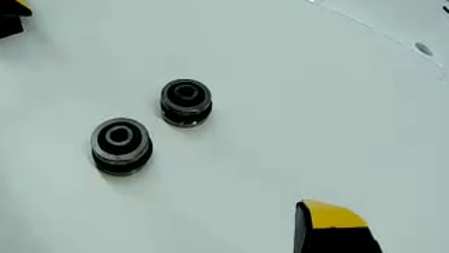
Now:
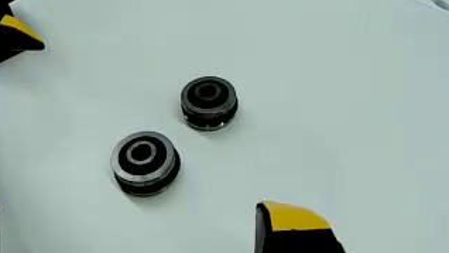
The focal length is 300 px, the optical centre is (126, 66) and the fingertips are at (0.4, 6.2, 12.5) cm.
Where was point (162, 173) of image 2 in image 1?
[135, 155]
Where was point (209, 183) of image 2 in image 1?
[180, 173]
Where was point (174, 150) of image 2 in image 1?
[148, 138]
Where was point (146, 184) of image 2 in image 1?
[119, 163]
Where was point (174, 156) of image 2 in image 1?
[148, 143]
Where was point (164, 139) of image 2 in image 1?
[141, 127]
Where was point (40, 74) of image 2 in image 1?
[32, 56]
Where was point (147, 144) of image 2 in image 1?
[125, 129]
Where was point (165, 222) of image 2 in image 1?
[135, 203]
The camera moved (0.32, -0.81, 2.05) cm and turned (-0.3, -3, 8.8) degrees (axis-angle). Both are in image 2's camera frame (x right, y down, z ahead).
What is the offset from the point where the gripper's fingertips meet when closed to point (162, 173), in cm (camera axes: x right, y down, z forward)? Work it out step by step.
Same point in image 1: (135, 155)
Lens distortion: too large to triangulate
Depth ≈ 17.0 cm
Right of the camera ≈ 2.1 cm
Down from the camera ≈ 6.4 cm
Offset = (right, down, depth) − fingertips = (2.1, 6.4, 17.0) − (0.4, 6.2, 12.5) = (1.7, 0.2, 4.5) cm
Would the fingertips close on that exact spot? no
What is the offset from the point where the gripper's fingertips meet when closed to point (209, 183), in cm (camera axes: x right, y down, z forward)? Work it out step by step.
Same point in image 1: (180, 173)
Lens distortion: too large to triangulate
Depth ≈ 17.5 cm
Right of the camera ≈ 5.3 cm
Down from the camera ≈ 7.4 cm
Offset = (right, down, depth) − fingertips = (5.3, 7.4, 17.5) − (0.4, 6.2, 12.5) = (4.9, 1.2, 5.0) cm
Would the fingertips close on that exact spot? no
